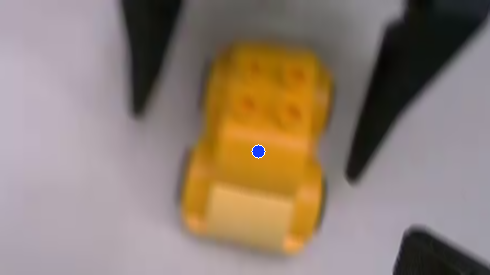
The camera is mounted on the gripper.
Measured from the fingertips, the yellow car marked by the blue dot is seven centimetres away.
